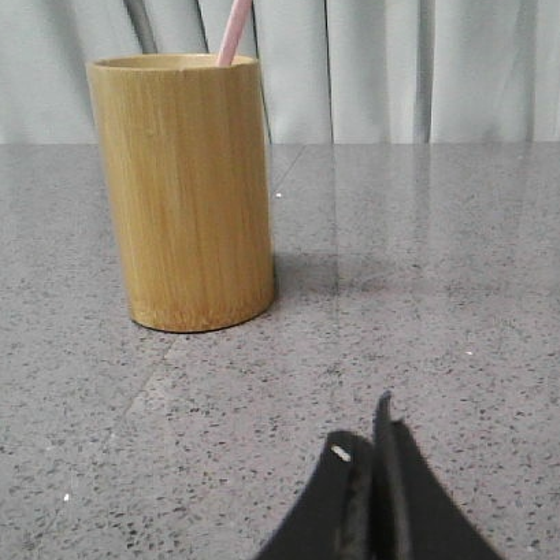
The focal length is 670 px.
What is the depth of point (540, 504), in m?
0.232
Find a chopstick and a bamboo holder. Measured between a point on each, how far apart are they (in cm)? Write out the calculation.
Chopstick: pixel (236, 23), depth ≈ 30.6 cm
Bamboo holder: pixel (191, 188), depth ≈ 32.1 cm
Gap in the image plane ≈ 7.6 cm
Depth gap = 32.1 - 30.6 = 1.5 cm
Straight-line distance = sqrt(gap in the image plane^2 + depth gap^2) = sqrt(7.6^2 + 1.5^2) = 7.7 cm
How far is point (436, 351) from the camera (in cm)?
32.9
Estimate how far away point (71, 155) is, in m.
0.737
